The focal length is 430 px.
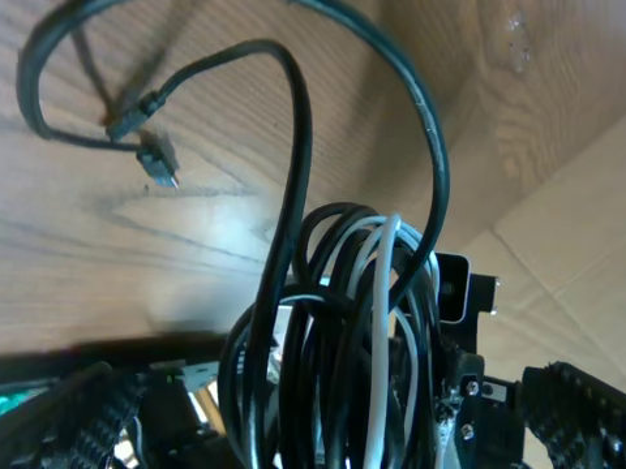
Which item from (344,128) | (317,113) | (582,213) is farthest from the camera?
(582,213)

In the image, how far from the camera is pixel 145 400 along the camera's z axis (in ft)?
1.30

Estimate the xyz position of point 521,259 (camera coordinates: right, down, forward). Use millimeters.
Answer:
(390, 48, 772)

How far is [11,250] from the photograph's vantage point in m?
0.24

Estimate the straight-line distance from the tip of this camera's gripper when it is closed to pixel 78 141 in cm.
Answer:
18.0

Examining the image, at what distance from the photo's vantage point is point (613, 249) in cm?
70.2

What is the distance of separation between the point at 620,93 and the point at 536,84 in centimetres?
29.1

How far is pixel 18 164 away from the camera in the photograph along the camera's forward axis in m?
0.20

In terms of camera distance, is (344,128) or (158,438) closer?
(344,128)

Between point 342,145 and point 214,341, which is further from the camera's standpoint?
point 214,341

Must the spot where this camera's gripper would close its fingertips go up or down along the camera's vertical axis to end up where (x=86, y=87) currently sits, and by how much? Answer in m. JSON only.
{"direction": "up", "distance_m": 0.098}

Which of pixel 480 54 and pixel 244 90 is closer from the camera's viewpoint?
pixel 244 90

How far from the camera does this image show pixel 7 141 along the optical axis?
0.19 m

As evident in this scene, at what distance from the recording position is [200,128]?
24.1 cm

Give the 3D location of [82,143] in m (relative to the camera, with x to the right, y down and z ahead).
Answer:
(-0.112, -0.044, 0.211)

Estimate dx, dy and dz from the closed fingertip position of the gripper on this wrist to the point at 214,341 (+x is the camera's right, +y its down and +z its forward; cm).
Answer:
(-11.7, 9.1, 40.0)

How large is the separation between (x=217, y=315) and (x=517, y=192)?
546 millimetres

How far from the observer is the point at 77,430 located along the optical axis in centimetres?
7.8

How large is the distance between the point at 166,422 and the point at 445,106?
0.38 meters

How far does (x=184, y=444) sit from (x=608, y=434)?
0.39 meters

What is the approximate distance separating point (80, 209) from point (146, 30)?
4.36 inches

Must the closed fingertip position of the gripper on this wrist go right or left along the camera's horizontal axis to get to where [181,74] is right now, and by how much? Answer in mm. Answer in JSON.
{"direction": "left", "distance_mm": 67}

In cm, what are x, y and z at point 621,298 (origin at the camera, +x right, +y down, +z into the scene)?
(52.1, 10.9, 68.3)

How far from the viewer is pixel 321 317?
117 mm

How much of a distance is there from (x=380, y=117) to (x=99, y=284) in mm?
238

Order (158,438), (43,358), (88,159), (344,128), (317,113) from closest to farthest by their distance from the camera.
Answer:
(88,159) < (317,113) < (344,128) < (43,358) < (158,438)

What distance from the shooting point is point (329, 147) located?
32.2 cm
